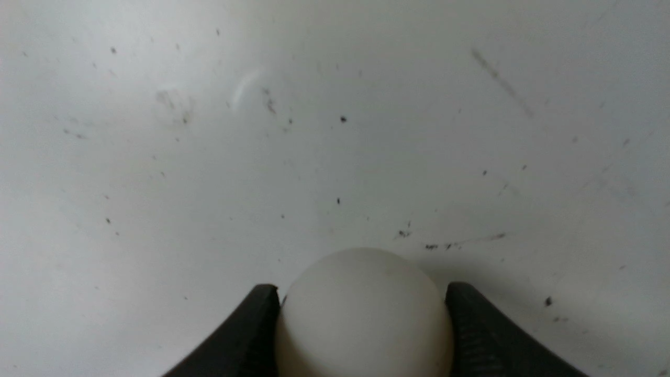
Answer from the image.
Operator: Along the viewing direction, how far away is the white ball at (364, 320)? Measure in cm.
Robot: Approximately 9.2 cm
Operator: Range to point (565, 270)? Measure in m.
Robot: Approximately 0.134 m
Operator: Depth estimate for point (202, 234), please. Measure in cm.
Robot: Approximately 14.6 cm
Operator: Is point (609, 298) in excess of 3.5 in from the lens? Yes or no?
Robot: Yes
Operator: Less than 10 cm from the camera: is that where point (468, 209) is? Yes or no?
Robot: No
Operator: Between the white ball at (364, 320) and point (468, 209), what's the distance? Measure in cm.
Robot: Approximately 5.6 cm
